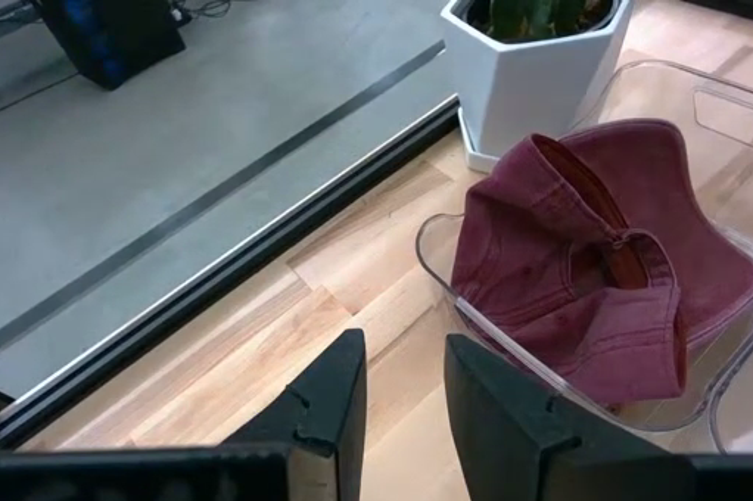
[request] Reading the image line by line, starting at the top like a page of text, which of the white planter or the maroon hat comes later?
1) the white planter
2) the maroon hat
[reply] 2
[request] To measure how far the white planter is from the gripper, holding the tape's zero end at the white planter, which way would the tape run as seen from the camera, right or left?
1) left
2) right
[reply] 1
[request] Which image direction, left or right, takes a centred tool away from the maroon hat?
1) left
2) right
[reply] 1
[request] Pulling a blind down over this picture from the top, which disappears first: the white planter or the maroon hat?
1) the maroon hat
2) the white planter
[reply] 2
